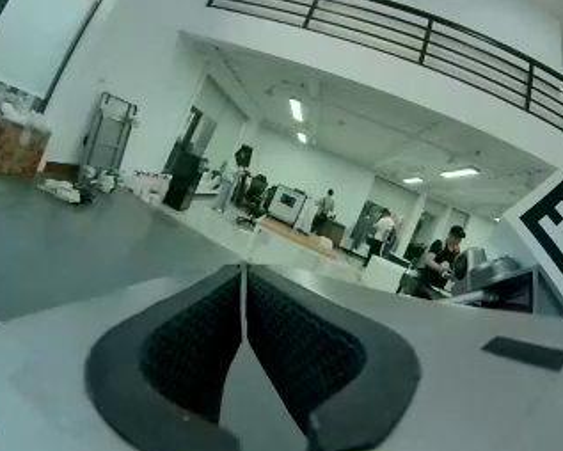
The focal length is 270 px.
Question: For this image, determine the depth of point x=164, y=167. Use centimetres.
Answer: 439.1

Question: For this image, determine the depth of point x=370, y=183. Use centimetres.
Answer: 777.4

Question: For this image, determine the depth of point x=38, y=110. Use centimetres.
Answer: 193.2

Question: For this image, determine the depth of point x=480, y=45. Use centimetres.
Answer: 256.3

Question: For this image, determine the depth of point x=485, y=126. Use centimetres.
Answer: 254.8

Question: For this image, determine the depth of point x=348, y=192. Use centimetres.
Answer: 786.0

